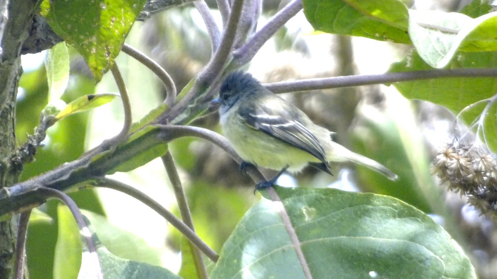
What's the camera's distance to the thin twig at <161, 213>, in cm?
45.5 centimetres.
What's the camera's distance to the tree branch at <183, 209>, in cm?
49.0 centimetres.
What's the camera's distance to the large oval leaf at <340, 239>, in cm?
41.3 centimetres.
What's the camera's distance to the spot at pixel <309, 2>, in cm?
43.8 centimetres.
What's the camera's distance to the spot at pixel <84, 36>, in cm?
38.9 centimetres.
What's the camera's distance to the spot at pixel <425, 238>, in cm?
40.4 centimetres.
